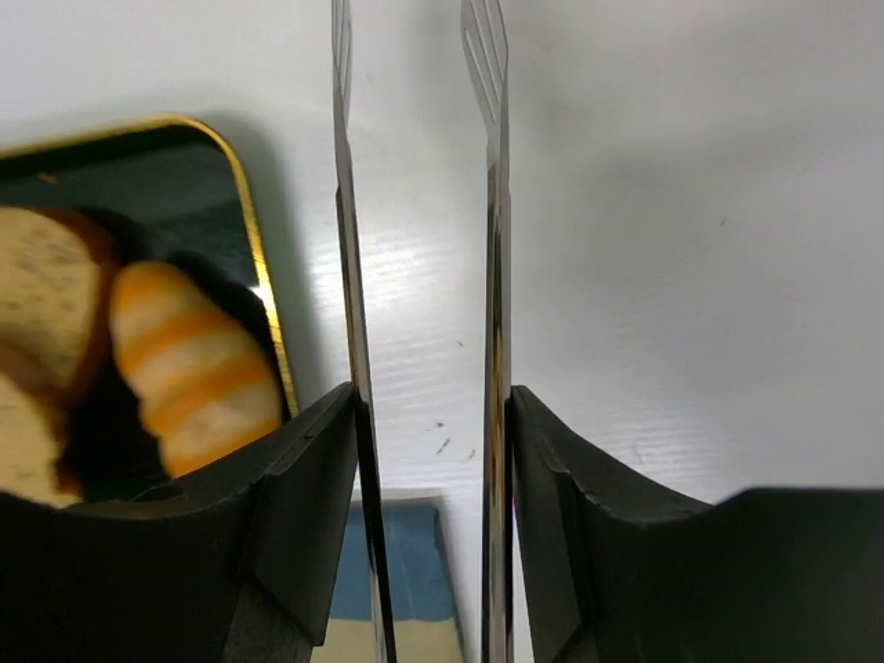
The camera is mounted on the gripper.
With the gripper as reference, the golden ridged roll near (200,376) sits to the left.
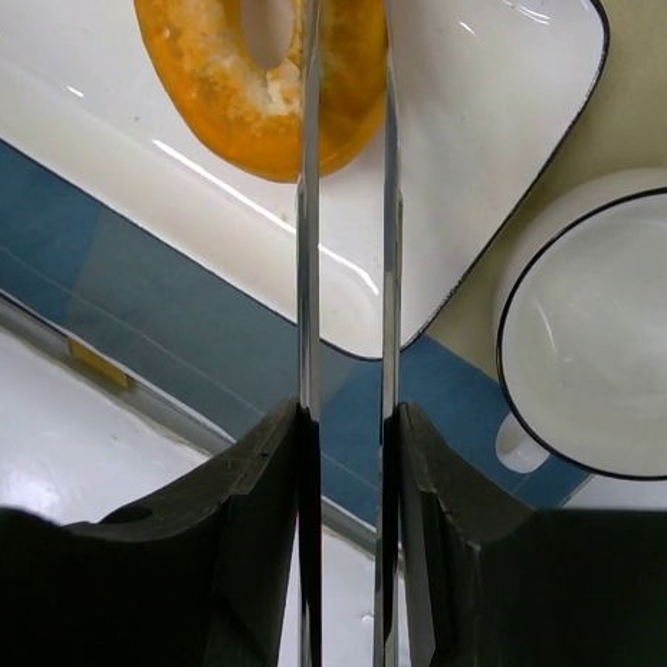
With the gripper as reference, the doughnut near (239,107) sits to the left.
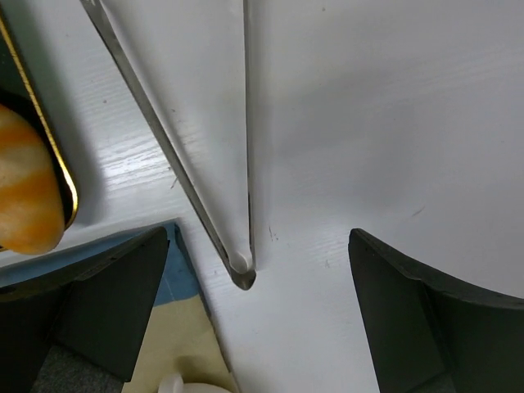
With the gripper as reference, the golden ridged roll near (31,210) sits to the left.
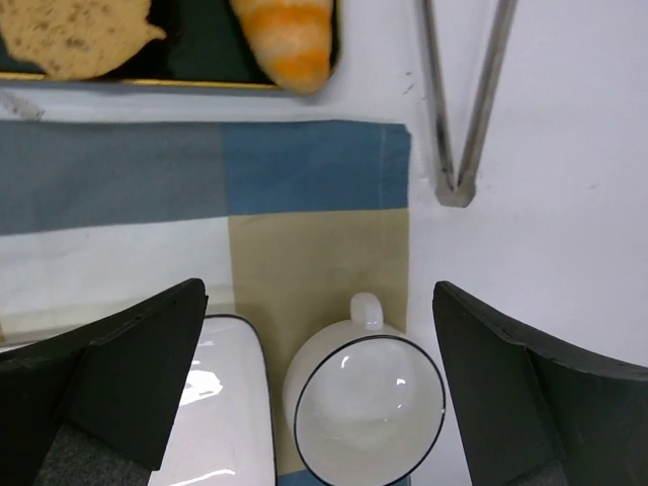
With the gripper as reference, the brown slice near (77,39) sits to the left.
